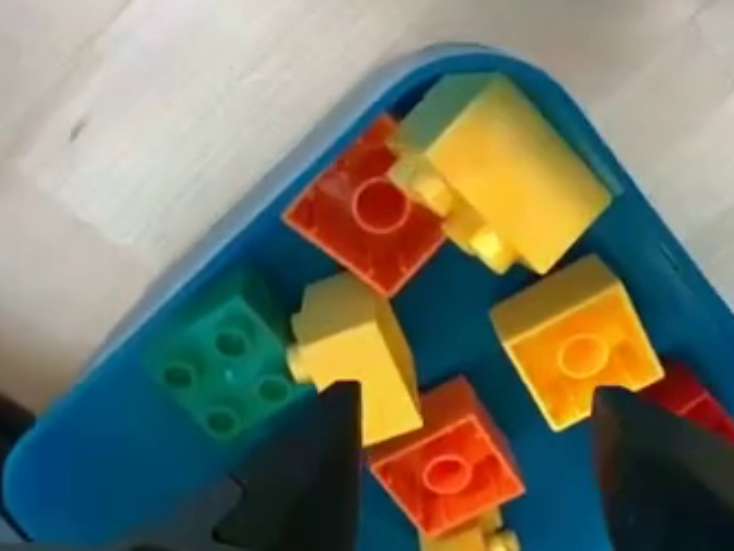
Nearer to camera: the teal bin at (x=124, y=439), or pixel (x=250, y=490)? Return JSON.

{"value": "pixel (x=250, y=490)"}

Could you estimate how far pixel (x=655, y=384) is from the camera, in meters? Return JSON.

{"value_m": 0.193}

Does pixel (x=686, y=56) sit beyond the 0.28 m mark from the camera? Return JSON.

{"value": false}

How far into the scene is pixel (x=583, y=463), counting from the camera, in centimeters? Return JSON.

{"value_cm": 21.9}

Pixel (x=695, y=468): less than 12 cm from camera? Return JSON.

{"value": true}

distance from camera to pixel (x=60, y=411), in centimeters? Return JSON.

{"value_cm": 12.6}

